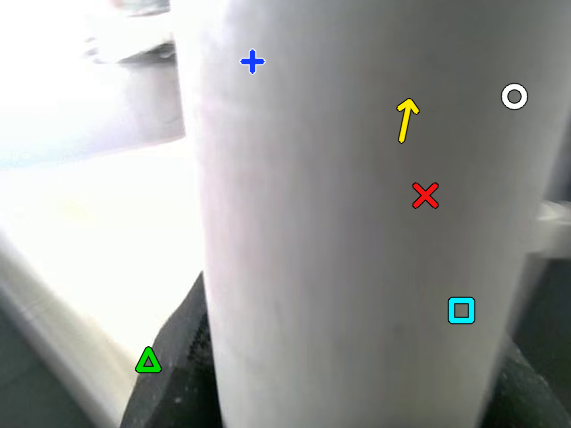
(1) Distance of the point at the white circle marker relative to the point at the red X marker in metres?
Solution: 0.015 m
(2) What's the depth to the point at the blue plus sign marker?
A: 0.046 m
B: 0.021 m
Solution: A
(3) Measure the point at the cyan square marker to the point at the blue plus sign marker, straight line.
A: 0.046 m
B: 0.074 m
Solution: A
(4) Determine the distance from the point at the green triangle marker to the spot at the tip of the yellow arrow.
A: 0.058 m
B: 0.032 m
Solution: A
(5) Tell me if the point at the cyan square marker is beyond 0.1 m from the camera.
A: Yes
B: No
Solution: B
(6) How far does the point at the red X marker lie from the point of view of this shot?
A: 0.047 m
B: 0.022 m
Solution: A
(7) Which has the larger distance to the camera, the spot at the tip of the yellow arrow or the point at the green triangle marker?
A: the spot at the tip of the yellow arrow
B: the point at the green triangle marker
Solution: B
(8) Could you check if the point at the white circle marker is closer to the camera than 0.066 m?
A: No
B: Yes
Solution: B
